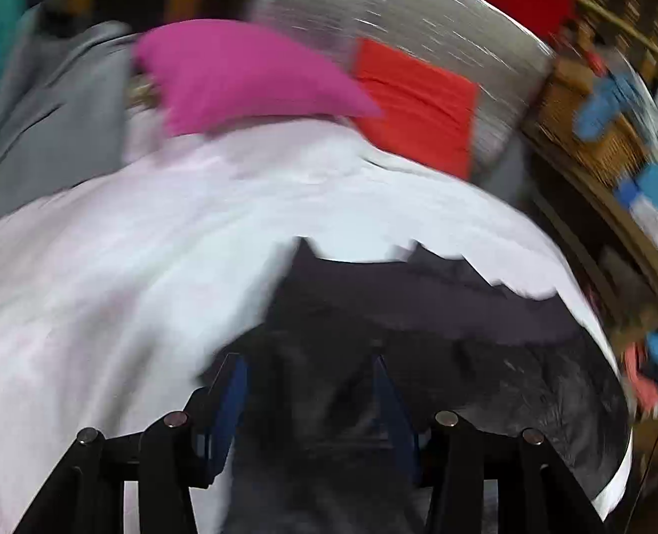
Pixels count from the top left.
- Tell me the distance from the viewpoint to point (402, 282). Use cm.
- 31.0 cm
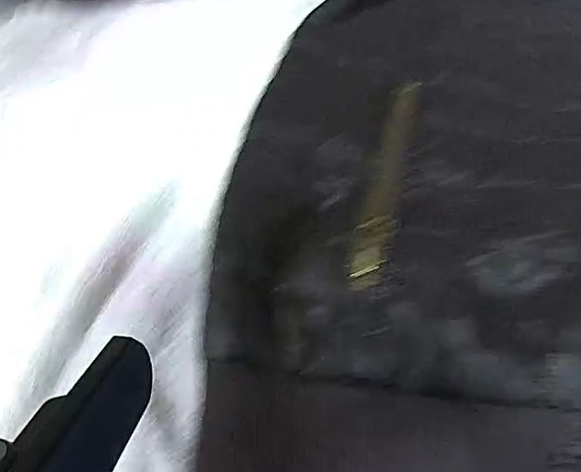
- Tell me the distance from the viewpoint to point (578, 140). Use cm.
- 23.1 cm
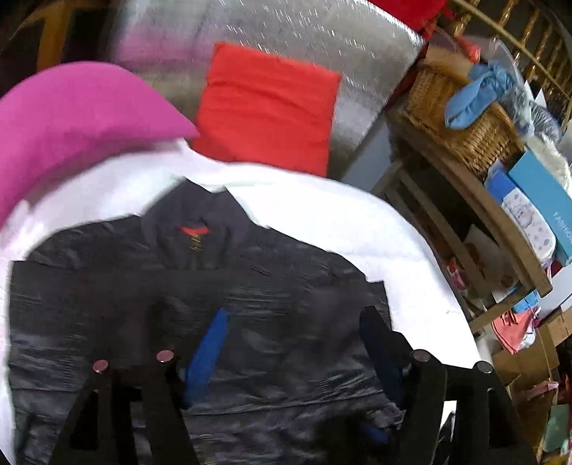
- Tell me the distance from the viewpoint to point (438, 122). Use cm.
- 49.0 cm
